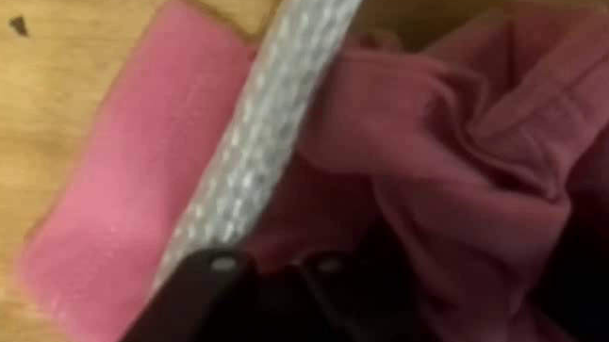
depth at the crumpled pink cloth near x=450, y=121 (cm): 13.3
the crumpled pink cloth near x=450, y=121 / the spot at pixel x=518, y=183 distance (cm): 1.8
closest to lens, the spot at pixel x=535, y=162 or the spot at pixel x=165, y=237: spot at pixel x=535, y=162
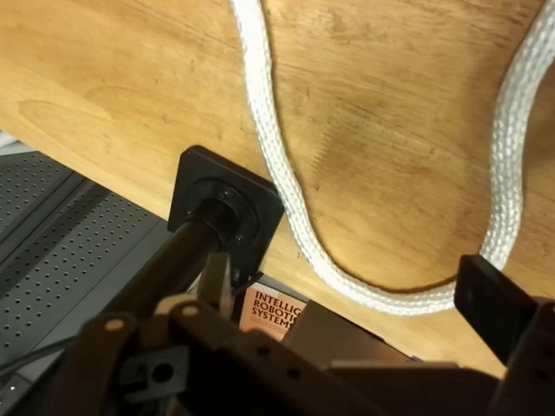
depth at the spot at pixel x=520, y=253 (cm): 23.1
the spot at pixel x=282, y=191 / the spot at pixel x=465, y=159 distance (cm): 10.2
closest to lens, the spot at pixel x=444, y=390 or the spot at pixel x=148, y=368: spot at pixel x=444, y=390
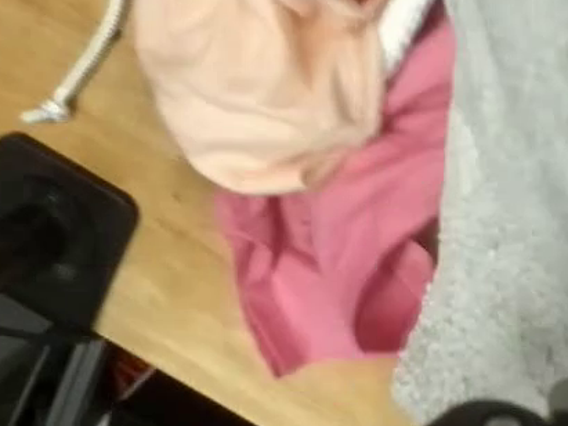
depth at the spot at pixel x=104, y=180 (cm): 51.3
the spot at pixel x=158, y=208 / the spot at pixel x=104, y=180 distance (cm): 2.9
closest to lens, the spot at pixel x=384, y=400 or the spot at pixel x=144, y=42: spot at pixel x=144, y=42
